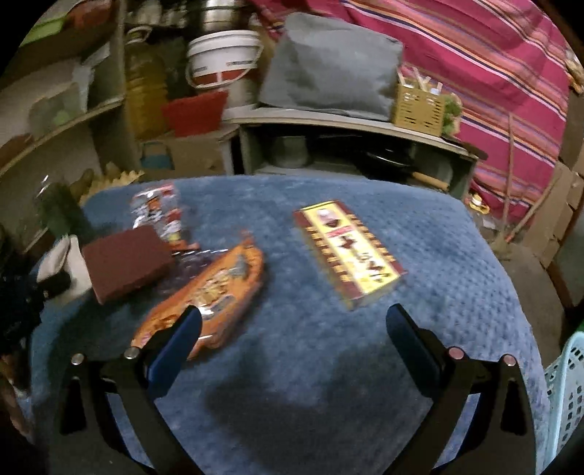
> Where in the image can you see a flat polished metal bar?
not found
